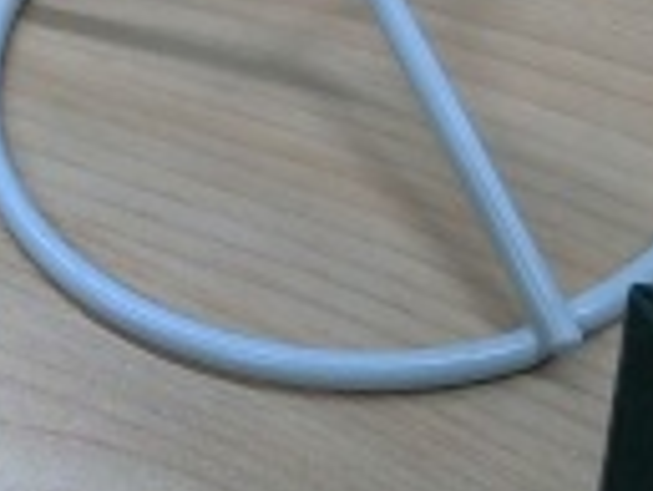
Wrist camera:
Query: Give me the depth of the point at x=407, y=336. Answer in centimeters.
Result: Depth: 16.7 centimeters.
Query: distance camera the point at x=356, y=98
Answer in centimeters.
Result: That's 19.6 centimeters.
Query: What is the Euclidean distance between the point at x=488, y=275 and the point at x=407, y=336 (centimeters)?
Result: I'd say 1.7 centimeters.
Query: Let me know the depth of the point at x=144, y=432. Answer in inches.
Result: The point at x=144, y=432 sits about 6.1 inches away.
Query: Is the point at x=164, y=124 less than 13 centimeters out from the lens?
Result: No.
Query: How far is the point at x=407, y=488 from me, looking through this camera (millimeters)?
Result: Roughly 151 millimeters from the viewpoint.
